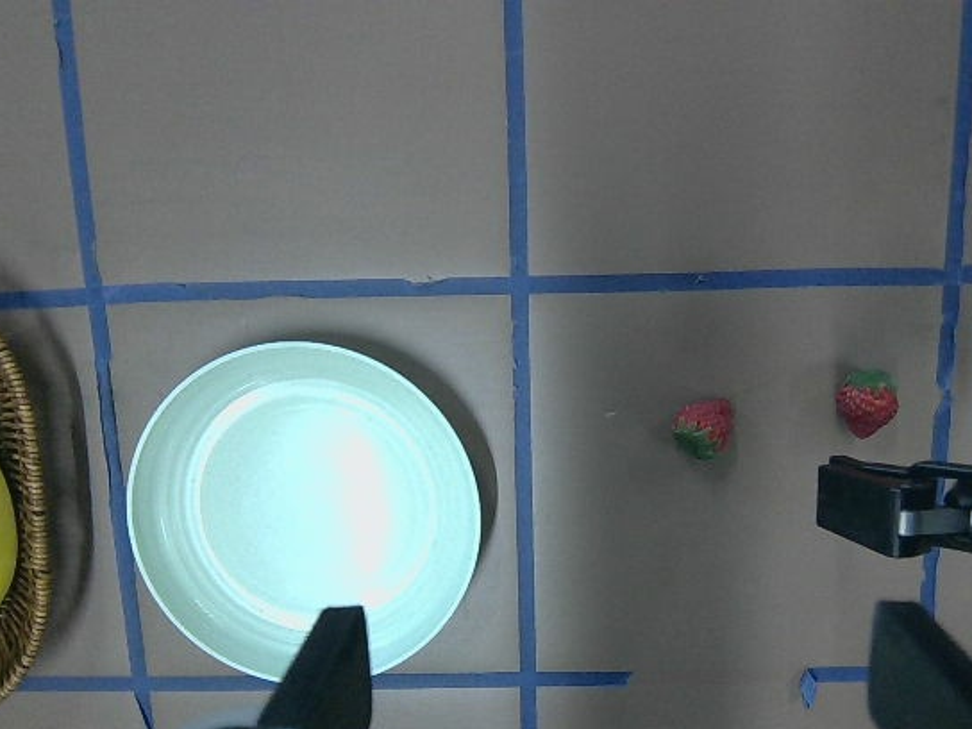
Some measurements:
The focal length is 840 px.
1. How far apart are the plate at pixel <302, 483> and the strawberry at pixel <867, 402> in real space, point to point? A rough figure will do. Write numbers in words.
Twelve inches
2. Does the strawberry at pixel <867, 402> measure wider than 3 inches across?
No
